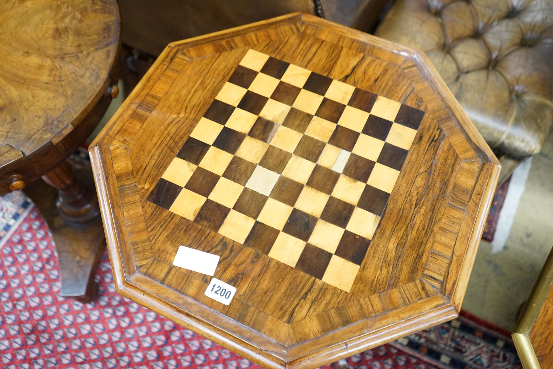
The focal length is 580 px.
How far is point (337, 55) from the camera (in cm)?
92.0
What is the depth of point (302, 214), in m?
0.79
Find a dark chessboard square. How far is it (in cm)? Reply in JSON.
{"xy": [352, 247], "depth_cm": 77.0}
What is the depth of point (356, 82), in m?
0.89
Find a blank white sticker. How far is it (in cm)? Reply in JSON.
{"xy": [196, 260], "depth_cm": 76.1}
